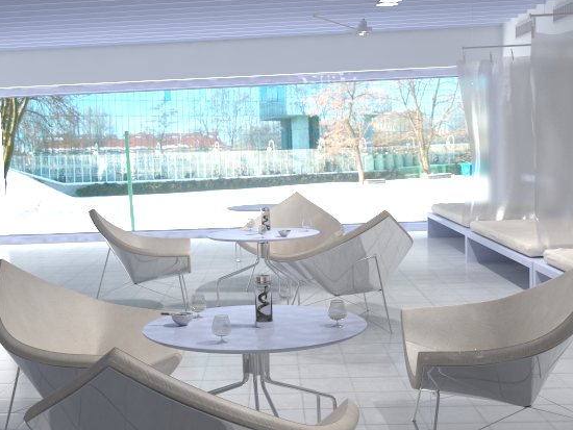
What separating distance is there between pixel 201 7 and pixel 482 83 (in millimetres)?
2724

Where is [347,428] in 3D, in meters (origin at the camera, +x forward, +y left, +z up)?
(2.39, -0.16, -0.55)

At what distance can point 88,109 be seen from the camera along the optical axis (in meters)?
13.2

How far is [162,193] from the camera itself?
43.6 feet

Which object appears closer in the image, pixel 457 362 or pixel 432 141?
pixel 457 362

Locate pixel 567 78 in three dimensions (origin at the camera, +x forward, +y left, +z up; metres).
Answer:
(6.48, -1.88, 0.92)

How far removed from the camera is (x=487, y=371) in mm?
3194

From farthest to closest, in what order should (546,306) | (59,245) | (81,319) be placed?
1. (59,245)
2. (81,319)
3. (546,306)

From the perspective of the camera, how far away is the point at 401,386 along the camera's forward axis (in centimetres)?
451

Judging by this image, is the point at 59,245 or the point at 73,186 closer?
the point at 59,245

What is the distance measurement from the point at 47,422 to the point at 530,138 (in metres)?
7.16

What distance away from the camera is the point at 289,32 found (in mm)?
10995

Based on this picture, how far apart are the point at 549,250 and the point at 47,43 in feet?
22.7

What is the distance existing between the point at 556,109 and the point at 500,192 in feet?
7.68

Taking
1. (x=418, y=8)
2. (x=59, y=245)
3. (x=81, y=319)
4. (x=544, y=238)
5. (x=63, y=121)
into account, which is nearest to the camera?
(x=81, y=319)

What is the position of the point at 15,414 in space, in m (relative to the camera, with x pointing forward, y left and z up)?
(4.13, 1.25, -0.92)

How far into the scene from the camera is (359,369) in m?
4.87

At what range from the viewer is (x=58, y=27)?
957 cm

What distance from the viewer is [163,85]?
454 inches

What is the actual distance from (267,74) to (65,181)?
3.71m

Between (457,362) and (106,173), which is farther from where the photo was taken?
(106,173)

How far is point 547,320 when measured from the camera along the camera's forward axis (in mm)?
3666

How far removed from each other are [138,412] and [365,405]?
7.42ft
